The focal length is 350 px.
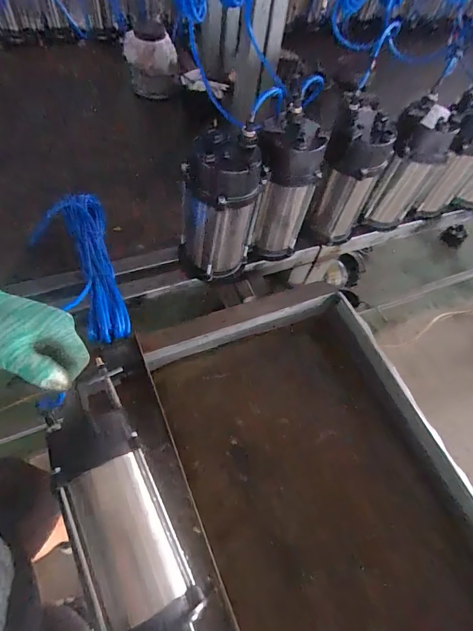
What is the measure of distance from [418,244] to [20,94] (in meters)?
1.893

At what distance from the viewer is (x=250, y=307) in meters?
0.709

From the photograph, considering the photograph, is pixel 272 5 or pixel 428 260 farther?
pixel 428 260

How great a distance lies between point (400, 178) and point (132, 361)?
2.147ft

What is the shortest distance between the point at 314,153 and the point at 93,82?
838mm

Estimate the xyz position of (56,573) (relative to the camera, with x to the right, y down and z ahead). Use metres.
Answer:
(-0.518, 0.741, 1.004)

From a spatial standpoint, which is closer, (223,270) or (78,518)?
(78,518)

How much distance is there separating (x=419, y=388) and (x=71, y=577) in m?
1.413

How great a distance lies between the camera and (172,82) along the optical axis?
1050 mm

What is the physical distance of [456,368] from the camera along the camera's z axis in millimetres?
1556

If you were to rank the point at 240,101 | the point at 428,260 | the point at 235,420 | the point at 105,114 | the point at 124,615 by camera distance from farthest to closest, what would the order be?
the point at 428,260 > the point at 105,114 > the point at 240,101 > the point at 235,420 > the point at 124,615

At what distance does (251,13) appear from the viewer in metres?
0.706

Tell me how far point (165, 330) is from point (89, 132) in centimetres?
88.4

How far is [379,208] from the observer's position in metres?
0.796

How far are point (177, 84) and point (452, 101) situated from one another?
75.0cm

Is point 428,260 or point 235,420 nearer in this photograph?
point 235,420

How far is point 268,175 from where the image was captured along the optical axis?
0.601 m

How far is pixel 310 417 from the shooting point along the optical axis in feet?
2.347

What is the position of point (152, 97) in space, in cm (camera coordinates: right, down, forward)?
(-26.2, -67.9, 108.6)

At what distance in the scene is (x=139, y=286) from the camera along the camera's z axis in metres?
0.695

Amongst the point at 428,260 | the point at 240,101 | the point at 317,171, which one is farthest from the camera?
the point at 428,260

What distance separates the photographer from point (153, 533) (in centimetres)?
40.9

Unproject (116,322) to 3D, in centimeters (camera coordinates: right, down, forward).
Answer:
(-21.1, 1.2, 61.4)
